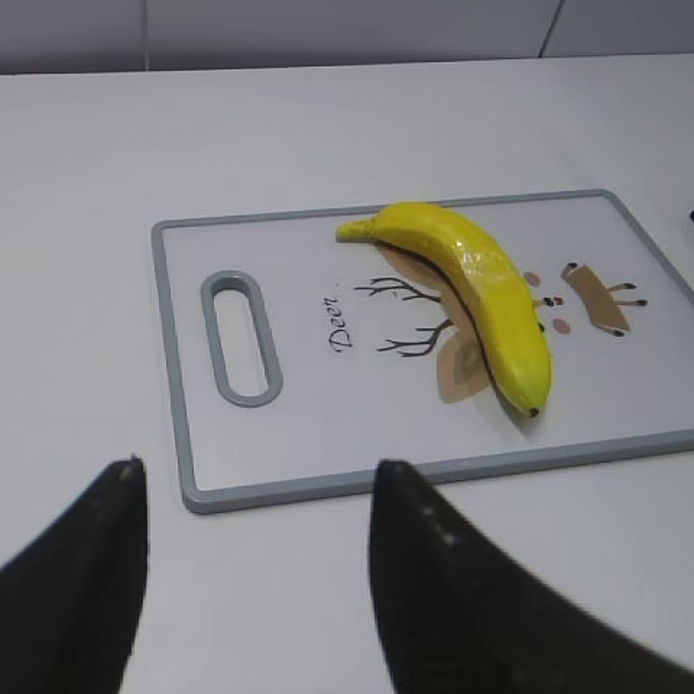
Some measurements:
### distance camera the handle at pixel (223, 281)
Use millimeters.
476 millimeters or so.

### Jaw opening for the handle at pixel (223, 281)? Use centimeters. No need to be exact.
About 4 centimeters, judging by the image.

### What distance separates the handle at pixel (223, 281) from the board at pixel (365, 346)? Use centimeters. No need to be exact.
Roughly 10 centimeters.

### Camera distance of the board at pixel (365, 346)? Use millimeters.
About 442 millimeters.

